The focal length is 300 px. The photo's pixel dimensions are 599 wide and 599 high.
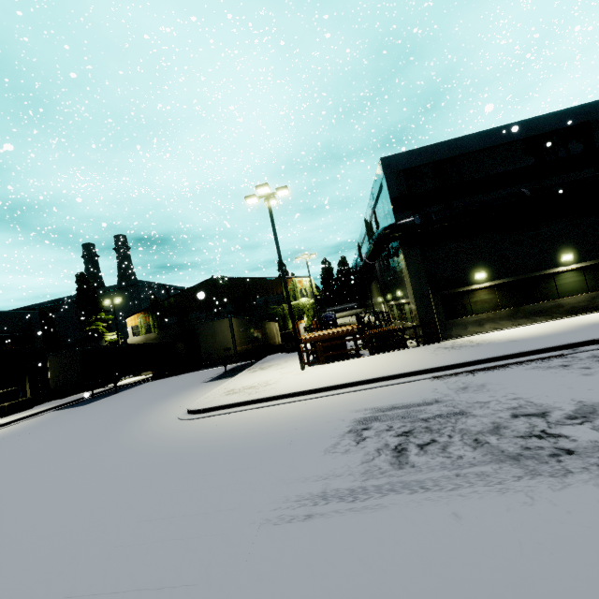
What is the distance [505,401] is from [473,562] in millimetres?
5087

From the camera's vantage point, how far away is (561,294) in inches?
639

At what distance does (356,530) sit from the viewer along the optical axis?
4012 millimetres

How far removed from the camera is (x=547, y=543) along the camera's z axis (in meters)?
3.22

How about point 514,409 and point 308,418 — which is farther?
point 308,418

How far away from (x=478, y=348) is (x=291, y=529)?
36.4 ft

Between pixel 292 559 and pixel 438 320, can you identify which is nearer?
pixel 292 559

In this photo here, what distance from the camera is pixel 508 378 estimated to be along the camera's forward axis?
8758 millimetres

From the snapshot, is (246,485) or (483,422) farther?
(483,422)

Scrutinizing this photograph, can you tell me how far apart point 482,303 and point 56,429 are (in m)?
23.5

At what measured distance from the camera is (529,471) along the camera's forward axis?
176 inches

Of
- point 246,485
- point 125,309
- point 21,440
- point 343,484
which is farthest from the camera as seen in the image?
point 125,309

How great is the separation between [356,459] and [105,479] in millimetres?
6306

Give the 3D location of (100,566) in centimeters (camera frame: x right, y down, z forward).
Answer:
(-287, 386, 432)

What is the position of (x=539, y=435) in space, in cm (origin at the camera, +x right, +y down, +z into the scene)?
(431, 245, 538)

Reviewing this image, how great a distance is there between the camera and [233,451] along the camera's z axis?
24.8ft

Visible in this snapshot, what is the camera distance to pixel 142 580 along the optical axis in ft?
12.8

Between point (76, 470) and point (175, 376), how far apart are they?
23.4 m

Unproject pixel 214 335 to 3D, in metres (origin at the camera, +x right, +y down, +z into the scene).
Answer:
(-5.87, 2.50, 20.77)

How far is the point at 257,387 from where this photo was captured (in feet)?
44.9

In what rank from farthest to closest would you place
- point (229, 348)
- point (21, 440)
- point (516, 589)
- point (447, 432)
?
point (229, 348) → point (21, 440) → point (447, 432) → point (516, 589)

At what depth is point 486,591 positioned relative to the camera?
2869 millimetres

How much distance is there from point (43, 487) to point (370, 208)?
78.5ft
